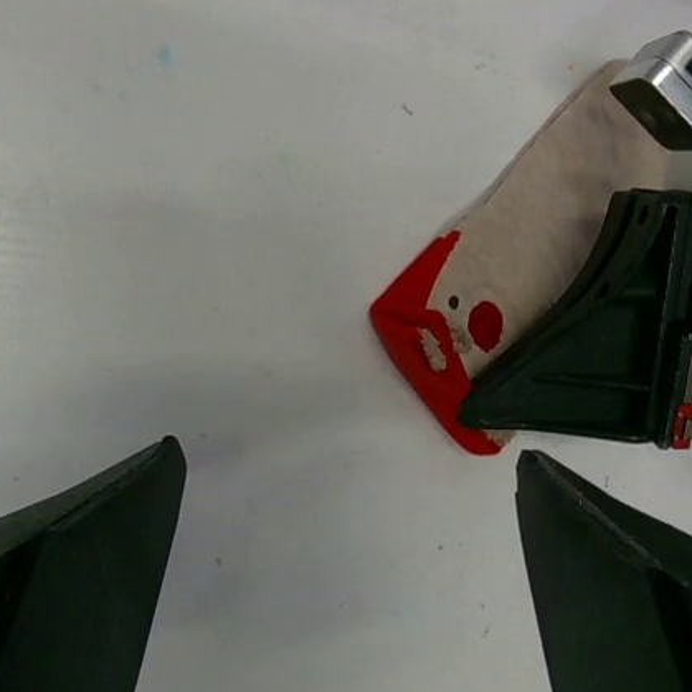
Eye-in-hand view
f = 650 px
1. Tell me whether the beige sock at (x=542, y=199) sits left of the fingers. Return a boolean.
false
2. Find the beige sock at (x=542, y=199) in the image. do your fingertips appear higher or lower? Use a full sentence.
The fingertips are lower in the image.
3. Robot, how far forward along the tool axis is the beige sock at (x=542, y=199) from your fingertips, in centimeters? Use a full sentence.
Along where the gripper points, the separation between its tips and the beige sock at (x=542, y=199) is 20.1 cm.
